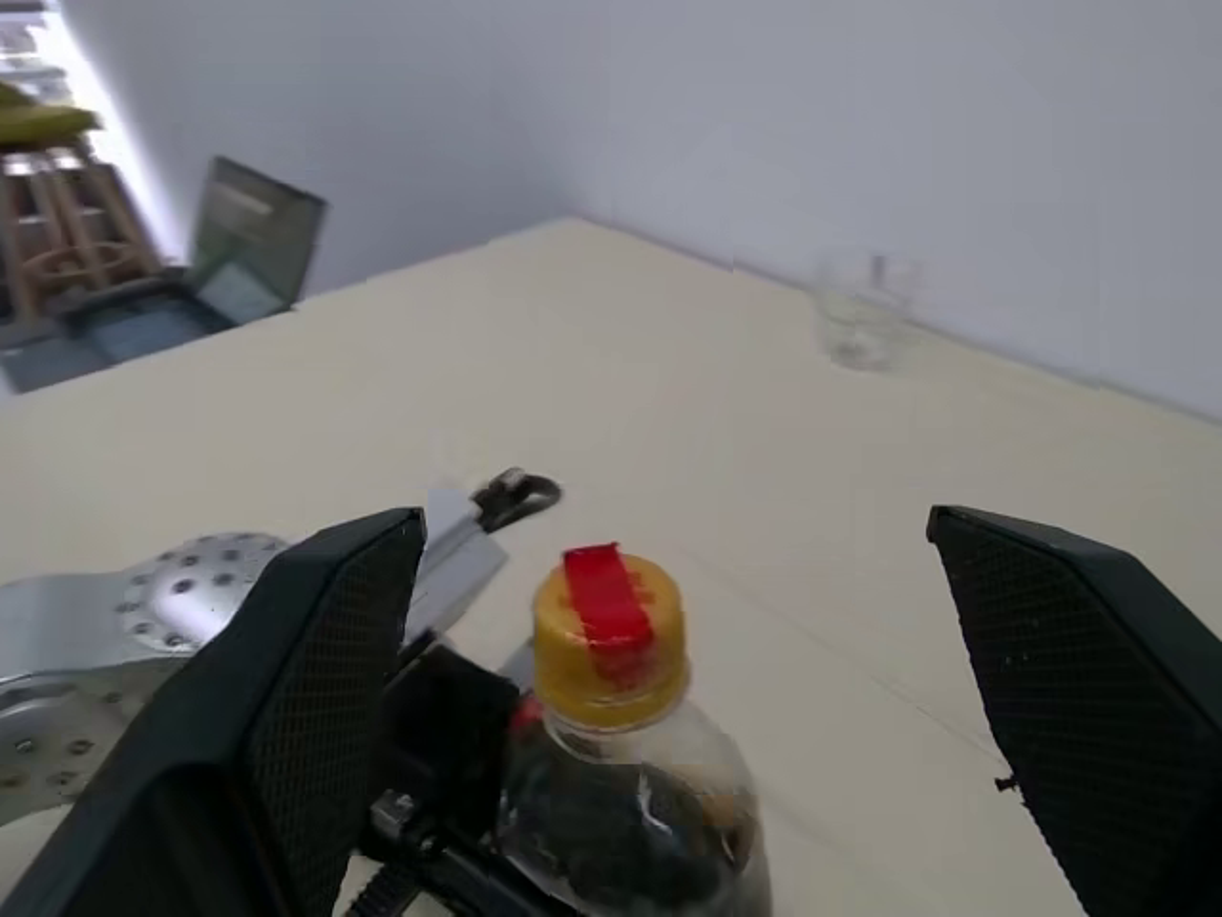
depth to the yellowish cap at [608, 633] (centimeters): 12.2
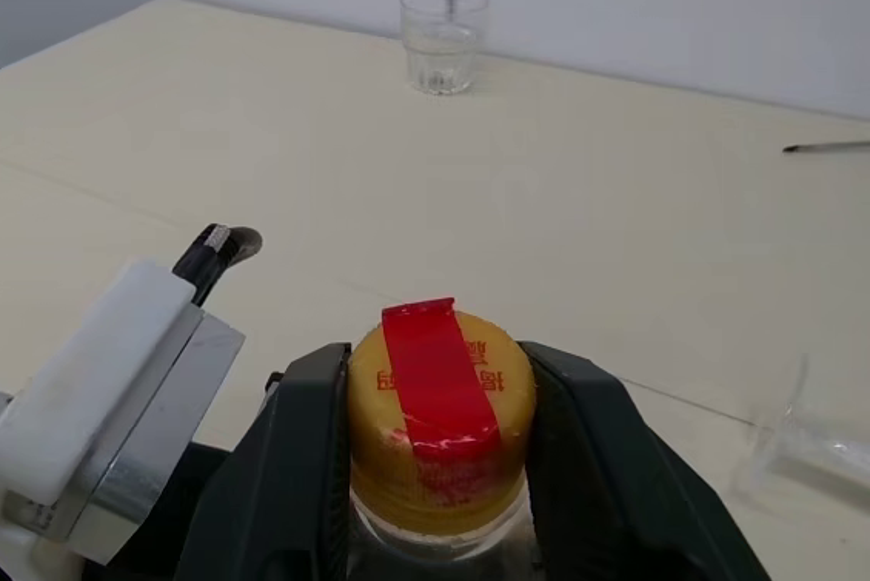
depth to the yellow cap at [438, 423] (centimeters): 7.7
